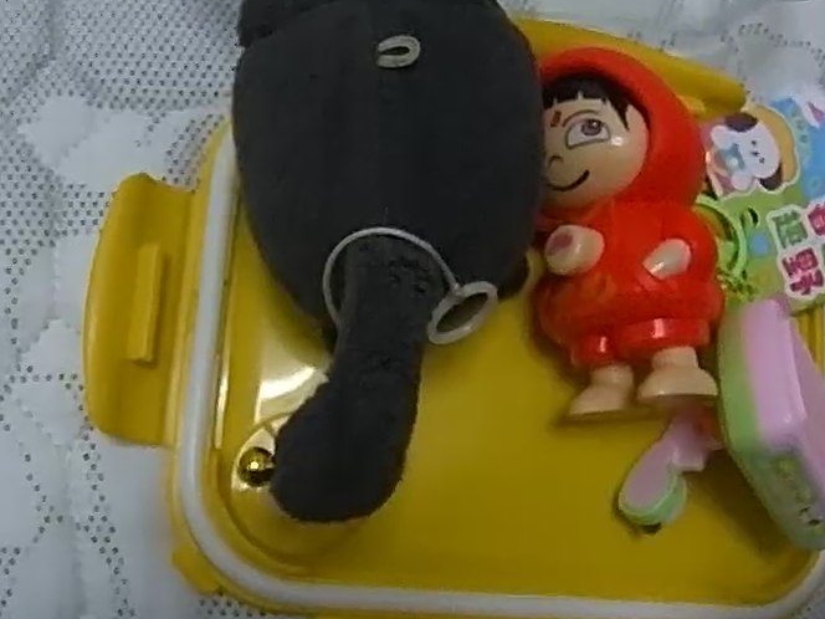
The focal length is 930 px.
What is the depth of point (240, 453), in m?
0.23
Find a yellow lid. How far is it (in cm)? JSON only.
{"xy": [481, 511], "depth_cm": 24.1}
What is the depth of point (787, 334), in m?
0.21
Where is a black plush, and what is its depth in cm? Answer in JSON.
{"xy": [382, 188], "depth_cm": 17.8}
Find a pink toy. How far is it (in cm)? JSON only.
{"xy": [779, 412], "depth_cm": 19.9}
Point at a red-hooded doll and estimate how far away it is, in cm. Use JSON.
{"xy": [630, 238], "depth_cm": 20.7}
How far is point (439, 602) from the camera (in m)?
0.23
